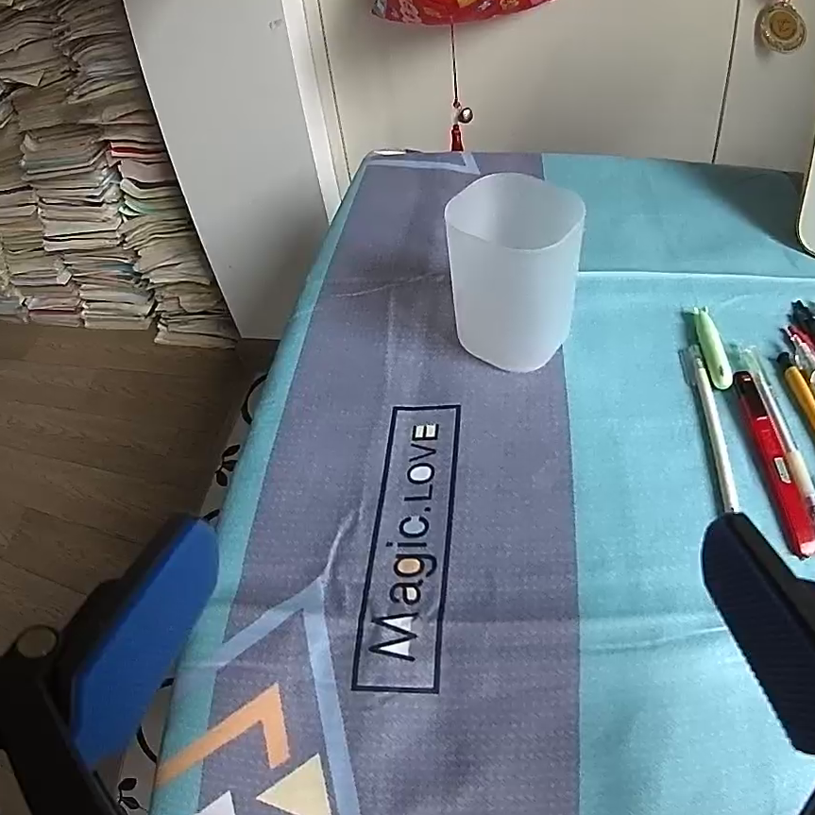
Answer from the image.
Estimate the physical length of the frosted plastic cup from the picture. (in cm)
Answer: Around 11.5 cm.
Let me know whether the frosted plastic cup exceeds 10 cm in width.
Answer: No.
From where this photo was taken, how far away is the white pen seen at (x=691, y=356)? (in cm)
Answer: Around 35.2 cm.
